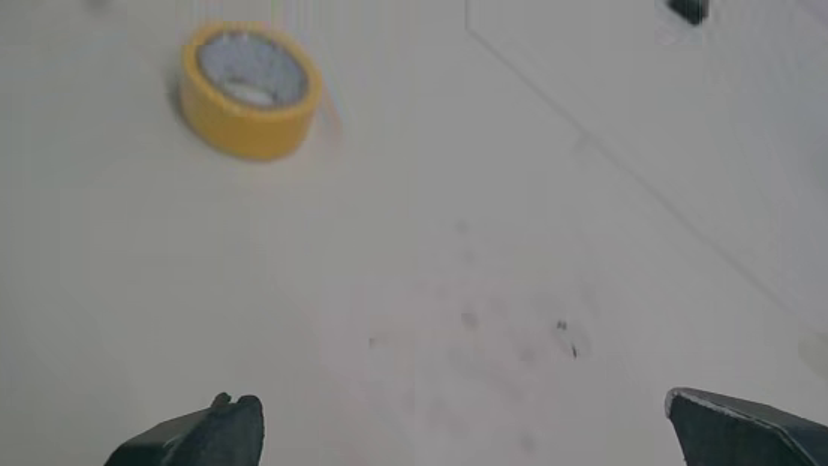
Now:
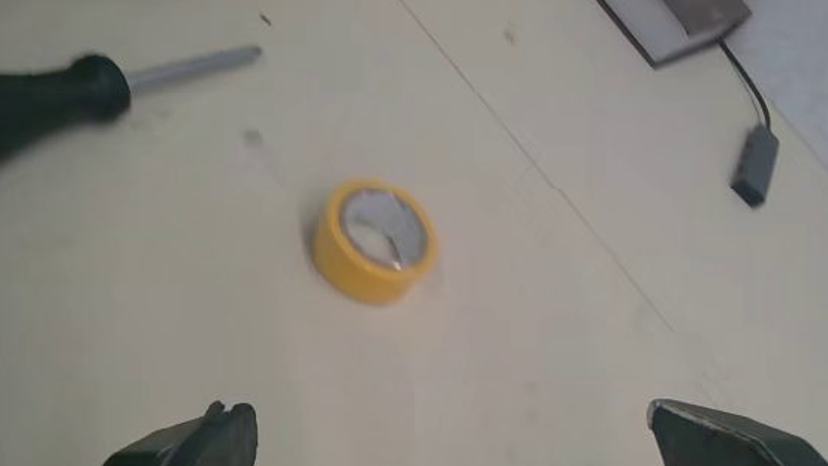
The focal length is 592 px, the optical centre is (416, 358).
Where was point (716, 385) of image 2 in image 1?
[635, 114]
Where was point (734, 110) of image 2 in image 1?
out of view
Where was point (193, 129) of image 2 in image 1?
out of view
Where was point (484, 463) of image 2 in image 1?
[379, 201]
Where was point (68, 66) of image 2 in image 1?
out of view
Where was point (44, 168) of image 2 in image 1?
out of view
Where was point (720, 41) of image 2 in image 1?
out of view
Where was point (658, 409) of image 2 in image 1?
on the gripper
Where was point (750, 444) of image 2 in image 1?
on the gripper
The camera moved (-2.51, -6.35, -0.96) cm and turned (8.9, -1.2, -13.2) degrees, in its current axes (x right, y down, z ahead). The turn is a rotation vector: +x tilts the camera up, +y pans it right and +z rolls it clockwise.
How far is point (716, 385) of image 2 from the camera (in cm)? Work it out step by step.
Match in image 1: (635, 114)
Lens distortion: small
Corrected for the turn = (635, 114) rotated by (-8.9, 1.2, 13.2) degrees = (677, 268)
Disparity in y = 268 - 385 = -117 px
Pixels from centre = 268 - 358 = -90 px
Depth = (focal length · move down - pixels from centre · move ahead) / disparity = (592 · (-6.35) - (-90) · (-0.96)) / (-117) = (-3759.2 - 86.4) / (-117) = -3845.6 / (-117) = 32.9 cm
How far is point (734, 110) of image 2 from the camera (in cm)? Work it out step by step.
Match in image 1: out of view, so can't triangulate
Depth ≈ 51.0 cm
